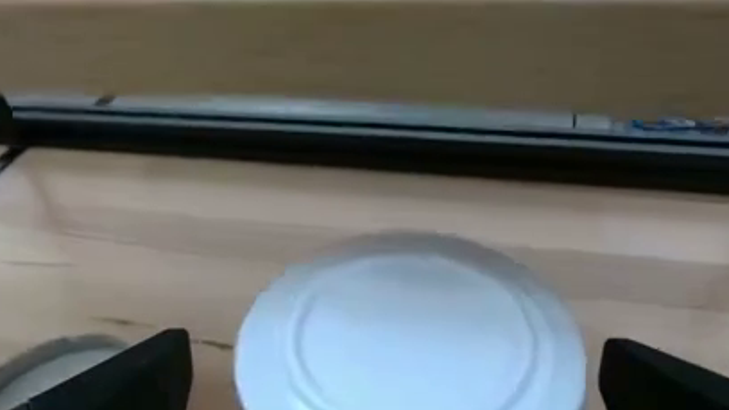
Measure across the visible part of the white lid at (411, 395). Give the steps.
Physical size ≈ 4.0 cm
Opposite edges: (239, 395), (583, 395)
Size in the image = 583 - 239 = 344 px
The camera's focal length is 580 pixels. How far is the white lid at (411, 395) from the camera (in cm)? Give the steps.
Distance from the camera = focal length × physical size / size in the image = 580 × 4.0 / 344 = 6.7 cm
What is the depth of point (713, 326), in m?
0.208
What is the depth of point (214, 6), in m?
0.061
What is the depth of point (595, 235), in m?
0.251
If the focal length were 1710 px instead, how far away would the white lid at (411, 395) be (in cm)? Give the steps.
Distance from the camera = focal length × physical size / size in the image = 1710 × 4.0 / 344 = 19.9 cm
